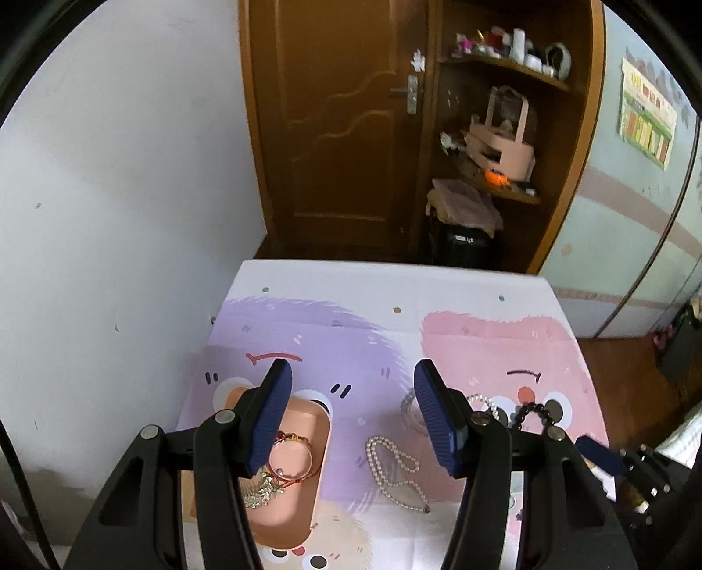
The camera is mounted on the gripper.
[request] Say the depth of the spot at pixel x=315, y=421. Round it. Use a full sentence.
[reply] Seen from the camera, the spot at pixel x=315, y=421 lies at a depth of 31 cm.
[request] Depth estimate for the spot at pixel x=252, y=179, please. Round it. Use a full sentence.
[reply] Relative to the camera, the spot at pixel x=252, y=179 sits at a depth of 129 cm.
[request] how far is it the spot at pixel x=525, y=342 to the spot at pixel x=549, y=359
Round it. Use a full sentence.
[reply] Between the spot at pixel x=525, y=342 and the spot at pixel x=549, y=359, the distance is 6 cm.
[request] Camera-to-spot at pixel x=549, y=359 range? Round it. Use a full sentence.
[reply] By my estimate, the spot at pixel x=549, y=359 is 36 cm from the camera.
